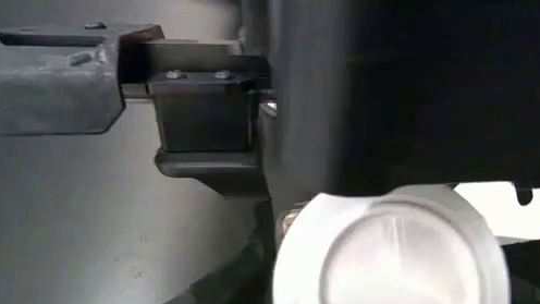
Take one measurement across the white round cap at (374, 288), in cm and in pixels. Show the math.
Real size ≈ 4.7 cm
Edge pixels: (272, 288), (510, 288)
Size in the image = 510 − 272 = 238 px
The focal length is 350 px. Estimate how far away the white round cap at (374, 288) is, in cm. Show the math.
Depth = focal length × real size ÷ size in the image = 350 × 4.7 ÷ 238 = 6.9 cm
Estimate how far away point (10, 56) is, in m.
0.07
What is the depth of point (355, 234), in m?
0.06
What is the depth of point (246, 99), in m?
0.09
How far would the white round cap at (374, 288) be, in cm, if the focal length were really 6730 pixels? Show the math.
Depth = focal length × real size ÷ size in the image = 6730 × 4.7 ÷ 238 = 132.9 cm
